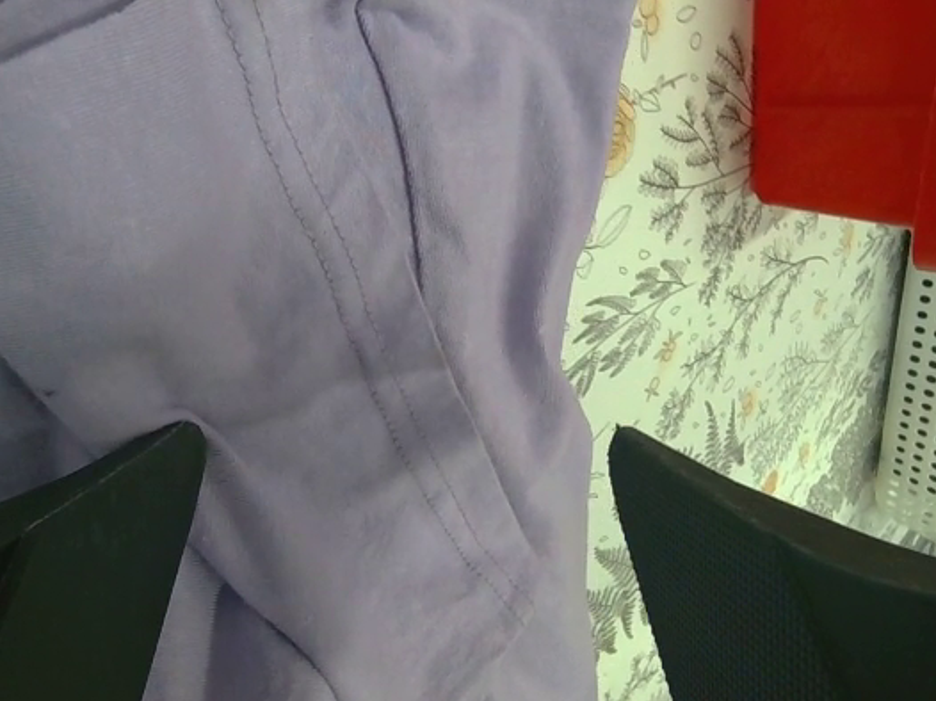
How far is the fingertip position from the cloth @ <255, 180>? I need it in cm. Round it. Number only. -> 6
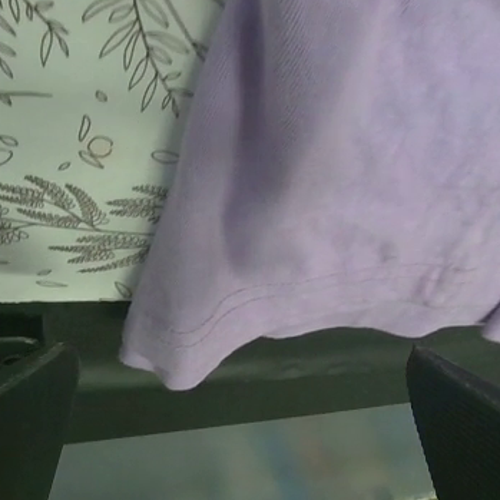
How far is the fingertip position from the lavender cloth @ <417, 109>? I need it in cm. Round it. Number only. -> 8
